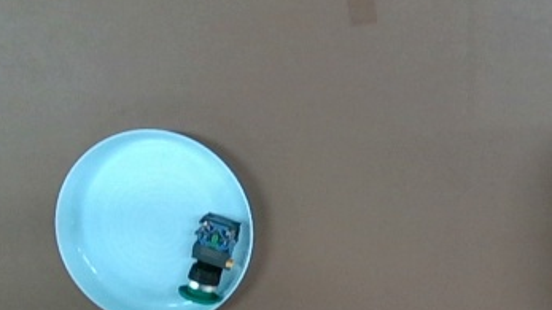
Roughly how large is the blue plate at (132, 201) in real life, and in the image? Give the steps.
Real span: about 18.4 cm
Edge pixels: (83, 156), (224, 298)
Span in the image = sqrt((224 - 83)^2 + (298 - 156)^2) = 200 px
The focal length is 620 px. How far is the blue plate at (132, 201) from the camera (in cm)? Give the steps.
Distance from the camera = focal length * real span / span in the image = 620 * 18.4 / 200 = 57.0 cm
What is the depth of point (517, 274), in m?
0.570
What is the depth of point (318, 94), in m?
0.554
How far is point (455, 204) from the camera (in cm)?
56.3
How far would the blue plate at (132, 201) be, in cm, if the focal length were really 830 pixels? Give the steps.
Distance from the camera = focal length * real span / span in the image = 830 * 18.4 / 200 = 76.4 cm
